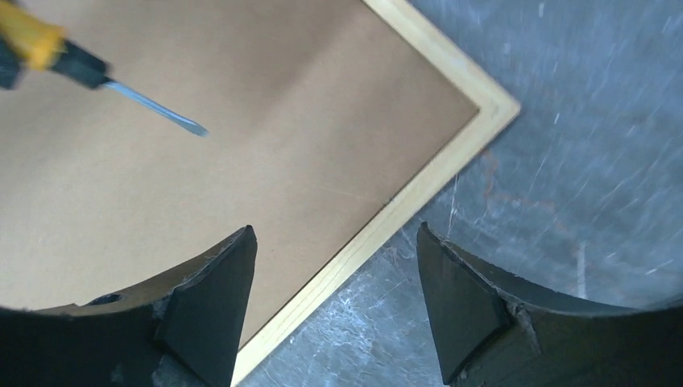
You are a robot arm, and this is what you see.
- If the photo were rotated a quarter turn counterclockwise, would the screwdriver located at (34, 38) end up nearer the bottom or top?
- Bottom.
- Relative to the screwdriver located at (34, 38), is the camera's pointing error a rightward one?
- Yes.
